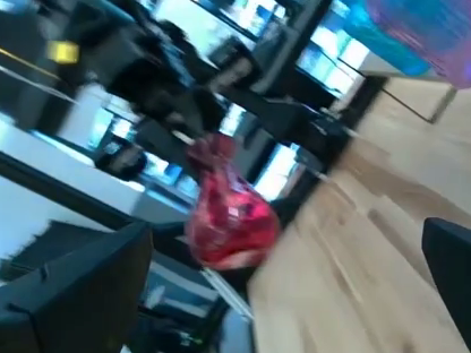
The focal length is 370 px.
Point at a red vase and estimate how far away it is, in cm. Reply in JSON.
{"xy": [232, 224], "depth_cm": 25.5}
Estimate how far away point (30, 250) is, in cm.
309.3
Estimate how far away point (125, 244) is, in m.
0.088
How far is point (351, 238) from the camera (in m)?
0.582
